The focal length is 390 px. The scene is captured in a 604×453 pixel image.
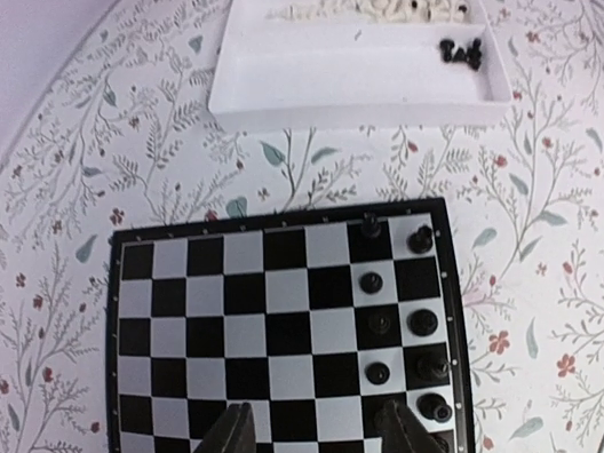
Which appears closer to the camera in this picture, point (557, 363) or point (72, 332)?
point (557, 363)

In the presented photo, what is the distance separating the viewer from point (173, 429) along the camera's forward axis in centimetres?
25.9

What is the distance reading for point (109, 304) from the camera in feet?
0.983

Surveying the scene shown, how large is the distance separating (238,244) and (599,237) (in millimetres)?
307

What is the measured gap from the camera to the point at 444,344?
0.251m

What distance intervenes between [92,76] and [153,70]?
0.099m

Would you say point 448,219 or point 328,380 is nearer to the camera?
point 328,380

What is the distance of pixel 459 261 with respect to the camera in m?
0.285

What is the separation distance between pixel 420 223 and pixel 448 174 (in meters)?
0.060

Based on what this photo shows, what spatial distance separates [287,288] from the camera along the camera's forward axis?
0.282 m

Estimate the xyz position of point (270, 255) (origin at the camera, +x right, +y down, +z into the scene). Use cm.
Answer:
(-2.4, 2.2, 29.3)

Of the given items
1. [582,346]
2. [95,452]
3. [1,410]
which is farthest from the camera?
[1,410]

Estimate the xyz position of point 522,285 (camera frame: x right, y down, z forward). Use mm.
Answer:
(172, 47, 270)

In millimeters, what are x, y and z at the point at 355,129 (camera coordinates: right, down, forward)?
(47, -86, 337)

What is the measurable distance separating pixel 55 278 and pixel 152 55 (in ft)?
0.904

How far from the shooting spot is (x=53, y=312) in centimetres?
32.4

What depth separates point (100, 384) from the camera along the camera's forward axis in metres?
0.295

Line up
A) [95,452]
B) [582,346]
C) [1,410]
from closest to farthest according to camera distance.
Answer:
[582,346] < [95,452] < [1,410]

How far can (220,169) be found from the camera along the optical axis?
34.4 cm

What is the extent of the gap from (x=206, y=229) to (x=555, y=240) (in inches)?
11.35

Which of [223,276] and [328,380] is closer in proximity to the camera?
[328,380]

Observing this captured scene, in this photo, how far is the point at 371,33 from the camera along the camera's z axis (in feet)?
1.144

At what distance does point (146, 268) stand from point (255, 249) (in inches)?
3.74
